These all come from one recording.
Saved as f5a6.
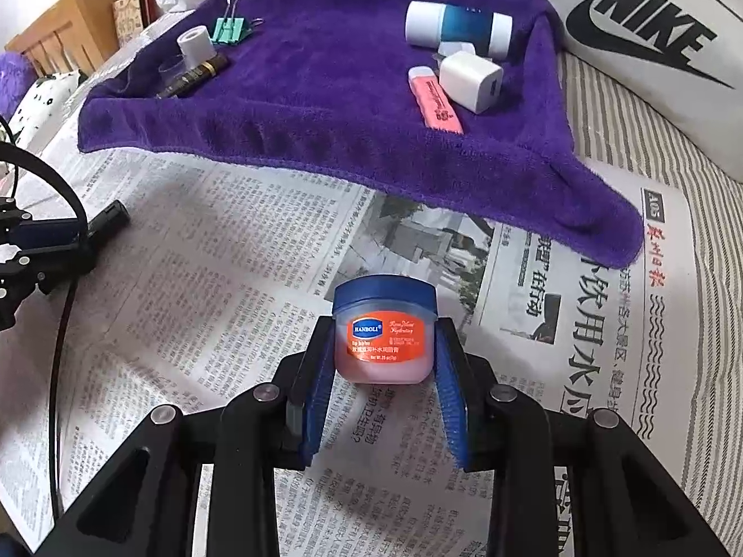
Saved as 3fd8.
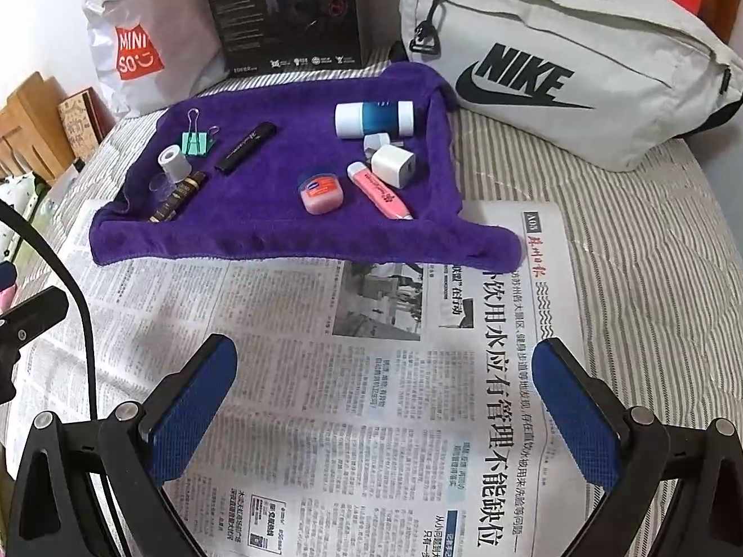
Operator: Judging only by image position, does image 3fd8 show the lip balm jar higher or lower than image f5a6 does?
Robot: higher
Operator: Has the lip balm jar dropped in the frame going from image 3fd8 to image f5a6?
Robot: yes
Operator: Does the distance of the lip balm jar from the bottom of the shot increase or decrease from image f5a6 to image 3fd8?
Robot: increase
